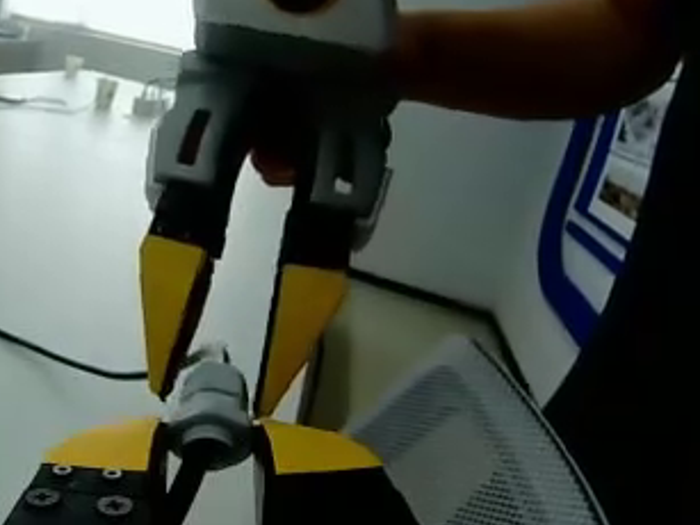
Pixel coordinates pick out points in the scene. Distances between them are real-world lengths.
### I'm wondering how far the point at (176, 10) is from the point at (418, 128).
1.42 metres

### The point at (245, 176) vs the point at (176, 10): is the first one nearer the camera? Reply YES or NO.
YES

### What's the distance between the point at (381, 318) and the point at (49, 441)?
2.16 metres

